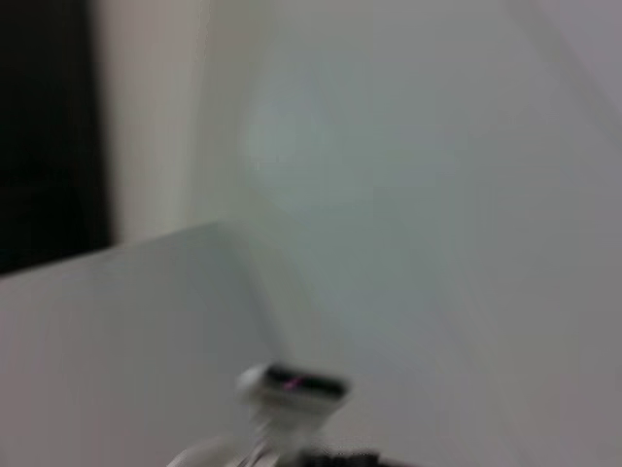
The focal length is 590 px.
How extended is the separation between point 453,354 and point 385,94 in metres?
0.315

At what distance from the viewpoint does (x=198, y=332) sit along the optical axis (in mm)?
1211

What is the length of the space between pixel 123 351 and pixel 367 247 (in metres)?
0.630

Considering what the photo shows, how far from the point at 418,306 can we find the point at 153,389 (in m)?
0.625

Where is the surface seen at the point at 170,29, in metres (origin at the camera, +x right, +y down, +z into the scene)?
(-0.288, -0.406, 1.164)

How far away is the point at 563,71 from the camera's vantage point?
1.546 ft

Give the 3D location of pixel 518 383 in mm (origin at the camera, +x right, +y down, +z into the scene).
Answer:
(213, 156, 629)

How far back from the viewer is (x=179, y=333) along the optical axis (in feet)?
3.956

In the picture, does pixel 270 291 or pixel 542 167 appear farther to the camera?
pixel 270 291

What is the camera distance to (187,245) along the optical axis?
1.333 m

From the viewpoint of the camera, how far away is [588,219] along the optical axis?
500mm

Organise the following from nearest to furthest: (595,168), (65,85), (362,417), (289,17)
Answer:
(595,168)
(289,17)
(362,417)
(65,85)

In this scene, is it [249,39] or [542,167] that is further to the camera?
[249,39]

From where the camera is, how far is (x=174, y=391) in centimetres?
113.1

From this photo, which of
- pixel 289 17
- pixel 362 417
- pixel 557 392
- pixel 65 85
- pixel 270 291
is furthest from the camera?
pixel 65 85

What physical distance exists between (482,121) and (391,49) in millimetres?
141

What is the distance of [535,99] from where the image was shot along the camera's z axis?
509mm

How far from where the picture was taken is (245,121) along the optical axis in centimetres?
99.6

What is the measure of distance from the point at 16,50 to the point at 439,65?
183.9cm

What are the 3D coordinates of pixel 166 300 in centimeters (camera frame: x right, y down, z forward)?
(-32.0, 13.5, 125.0)

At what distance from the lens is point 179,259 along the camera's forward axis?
1.314 metres

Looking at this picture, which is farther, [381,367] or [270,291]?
[270,291]

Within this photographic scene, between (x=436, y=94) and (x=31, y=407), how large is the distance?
924mm
